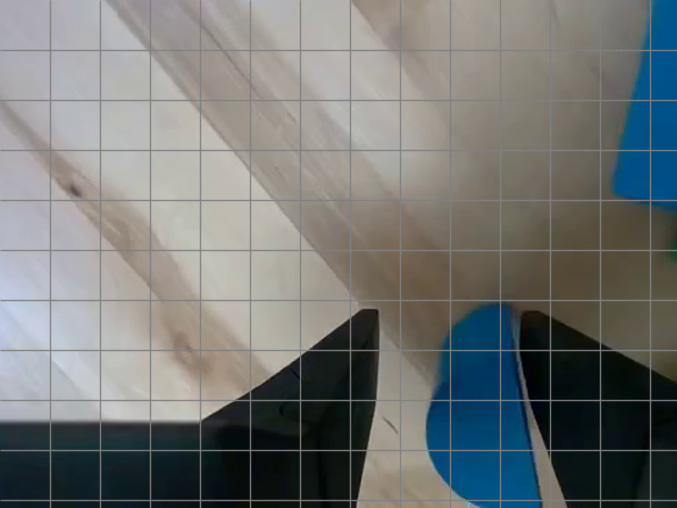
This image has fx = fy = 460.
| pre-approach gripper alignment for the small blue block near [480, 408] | right: 0.5 cm, down: 0.7 cm |
